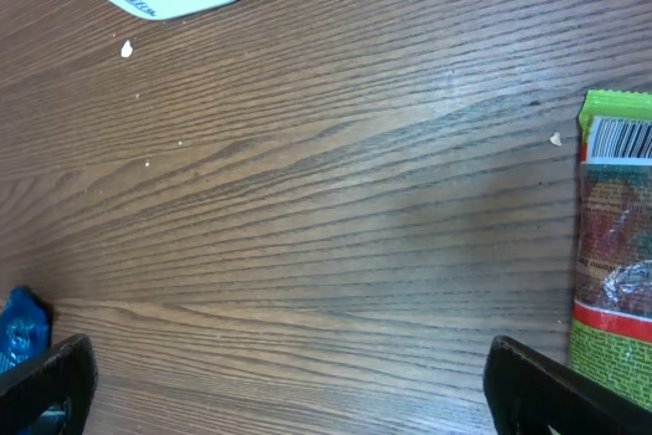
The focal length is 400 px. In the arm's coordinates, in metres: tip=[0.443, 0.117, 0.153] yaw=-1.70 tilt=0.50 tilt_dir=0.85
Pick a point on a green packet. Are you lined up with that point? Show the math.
Green packet: at (630, 329)
Where the gripper would land: (400, 231)
Offset right in the image ≈ 0.106 m
Offset up in the image ≈ -0.031 m
Image right, in the arm's axes = (cos(yaw), sin(yaw)) = (cos(-1.70), sin(-1.70)) = (-0.129, -0.992)
Image up, in the arm's axes = (-sin(yaw), cos(yaw)) = (0.992, -0.129)
Move = offset right × image right + offset up × image up = 0.106 × (-0.129, -0.992) + (-0.031) × (0.992, -0.129) = (-0.044, -0.101) m
New position = tip + move = (0.443, 0.117) + (-0.044, -0.101) = (0.399, 0.016) m
Distance to move = √((-0.044)² + (-0.101)²) = 0.110 m
Lined up (within 0.02 m)? 0.110 ≥ 0.02, so no
